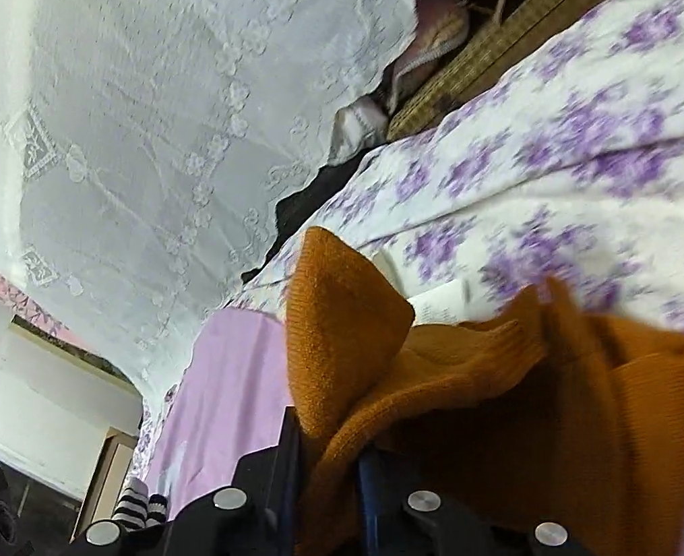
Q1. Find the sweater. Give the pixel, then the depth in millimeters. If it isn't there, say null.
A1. (x=560, y=437), 131 millimetres

